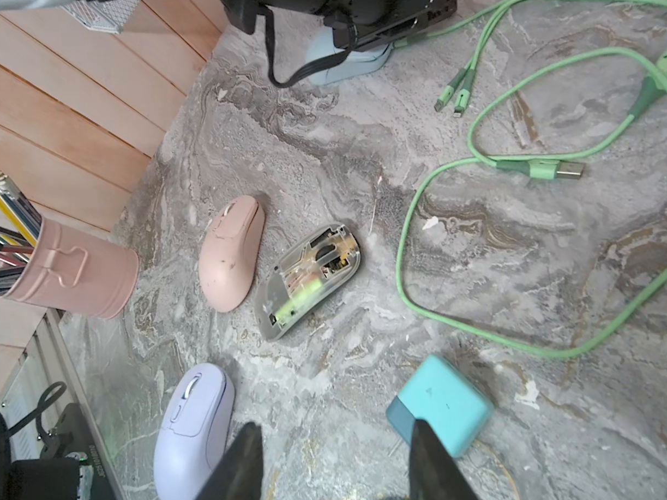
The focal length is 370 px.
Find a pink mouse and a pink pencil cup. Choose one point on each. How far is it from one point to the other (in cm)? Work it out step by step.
Pink mouse: pixel (233, 239), depth ~ 34.2 cm
Pink pencil cup: pixel (80, 272), depth ~ 42.4 cm
Gap across the image ~ 20.3 cm
Depth gap = 42.4 - 34.2 = 8.2 cm
Distance = sqrt(gap across the image**2 + depth gap**2) = sqrt(20.3**2 + 8.2**2) = 21.9 cm
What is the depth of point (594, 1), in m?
0.262
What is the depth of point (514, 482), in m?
0.192
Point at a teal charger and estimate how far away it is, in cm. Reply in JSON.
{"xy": [437, 397], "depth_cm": 20.2}
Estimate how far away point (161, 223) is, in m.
0.489
